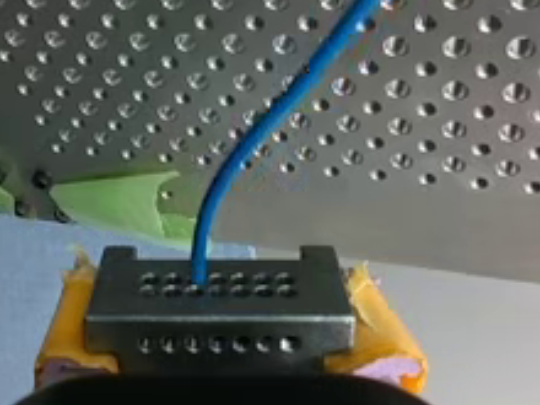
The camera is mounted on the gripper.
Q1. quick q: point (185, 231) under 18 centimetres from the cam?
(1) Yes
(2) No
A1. (2)

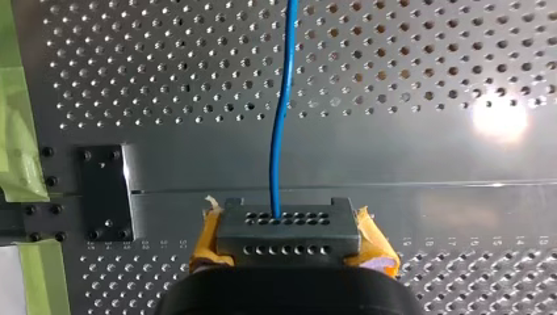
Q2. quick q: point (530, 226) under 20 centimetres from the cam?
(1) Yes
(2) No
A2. (2)

